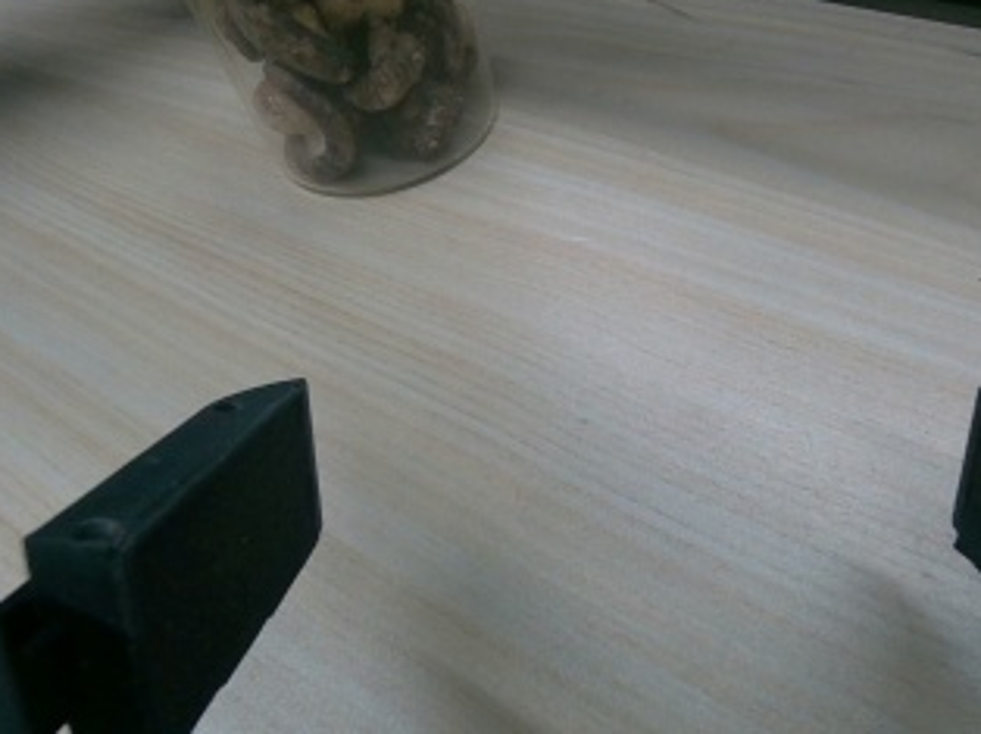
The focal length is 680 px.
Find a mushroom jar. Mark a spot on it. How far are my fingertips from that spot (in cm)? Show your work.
Where the fingertips would meet: pixel (627, 398), depth: about 11.2 cm
Mushroom jar: pixel (357, 67), depth: about 15.4 cm
Ahead = object depth - fingertip depth = 15.4 - 11.2 = 4.2 cm
Right of the fingertips: about -5.8 cm
Down from the fingertips: about -7.3 cm
Total distance = sqrt(ahead^2 + right^2 + down^2) = sqrt(4.2^2 + (-5.8)^2 + (-7.3)^2) = 10.2 cm
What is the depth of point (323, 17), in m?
0.14
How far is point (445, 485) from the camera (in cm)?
12.5
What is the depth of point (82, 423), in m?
0.14
